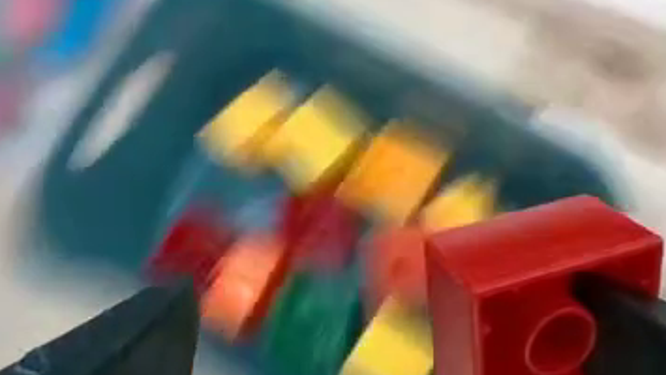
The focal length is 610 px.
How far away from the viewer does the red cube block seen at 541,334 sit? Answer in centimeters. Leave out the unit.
9.7
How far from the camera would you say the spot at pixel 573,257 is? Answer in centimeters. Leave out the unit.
9.5
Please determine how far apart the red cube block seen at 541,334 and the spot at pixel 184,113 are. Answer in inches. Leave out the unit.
7.3
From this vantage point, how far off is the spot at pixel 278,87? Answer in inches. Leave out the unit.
10.0
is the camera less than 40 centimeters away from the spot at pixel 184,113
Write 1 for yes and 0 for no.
1
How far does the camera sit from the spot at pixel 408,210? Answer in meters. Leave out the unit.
0.236
